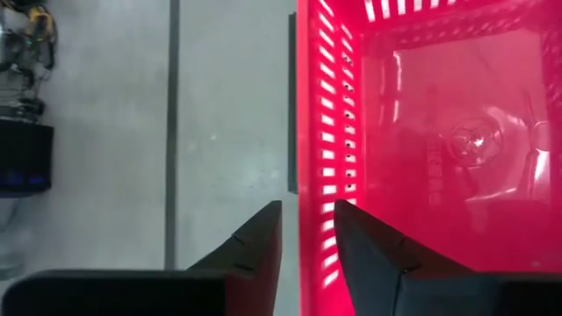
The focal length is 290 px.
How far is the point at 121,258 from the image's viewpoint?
162.1cm

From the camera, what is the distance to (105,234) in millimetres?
1694

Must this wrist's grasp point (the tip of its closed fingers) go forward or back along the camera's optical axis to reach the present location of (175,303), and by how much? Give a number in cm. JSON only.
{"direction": "back", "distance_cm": 7.3}

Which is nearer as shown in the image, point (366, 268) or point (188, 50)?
point (366, 268)

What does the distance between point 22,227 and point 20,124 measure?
0.80 m

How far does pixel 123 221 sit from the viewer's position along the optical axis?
1.63 metres

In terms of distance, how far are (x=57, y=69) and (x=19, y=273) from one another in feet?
4.98

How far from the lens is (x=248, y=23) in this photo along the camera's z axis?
1146 mm

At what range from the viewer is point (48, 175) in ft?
6.64

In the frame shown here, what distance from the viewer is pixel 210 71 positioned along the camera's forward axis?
127.0 cm

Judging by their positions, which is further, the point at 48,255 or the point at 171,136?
the point at 48,255

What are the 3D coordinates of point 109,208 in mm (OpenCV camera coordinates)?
(-1046, 287, 1694)

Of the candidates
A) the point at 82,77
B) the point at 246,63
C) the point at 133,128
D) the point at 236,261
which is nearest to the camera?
the point at 236,261

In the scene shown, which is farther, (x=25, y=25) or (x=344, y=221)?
(x=25, y=25)

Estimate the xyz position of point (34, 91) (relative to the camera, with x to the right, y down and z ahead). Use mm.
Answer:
(-1919, -532, 2168)

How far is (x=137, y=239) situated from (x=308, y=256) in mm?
1728

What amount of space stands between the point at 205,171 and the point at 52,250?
1.50 meters

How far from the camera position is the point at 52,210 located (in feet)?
6.44

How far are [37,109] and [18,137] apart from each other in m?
0.33

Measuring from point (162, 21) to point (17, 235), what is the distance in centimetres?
197.7

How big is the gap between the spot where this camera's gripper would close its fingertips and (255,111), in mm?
1061

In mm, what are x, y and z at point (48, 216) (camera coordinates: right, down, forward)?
(-1648, 391, 1972)

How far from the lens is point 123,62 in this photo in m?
1.71

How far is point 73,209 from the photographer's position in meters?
1.86

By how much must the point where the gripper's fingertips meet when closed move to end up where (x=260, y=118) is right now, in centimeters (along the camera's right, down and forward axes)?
(-10.2, -18.5, 102.0)

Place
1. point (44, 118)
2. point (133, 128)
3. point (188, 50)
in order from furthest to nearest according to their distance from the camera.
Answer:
point (44, 118) → point (133, 128) → point (188, 50)

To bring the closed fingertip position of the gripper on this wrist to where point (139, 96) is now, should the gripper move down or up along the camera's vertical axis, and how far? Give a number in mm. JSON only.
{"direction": "up", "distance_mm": 387}
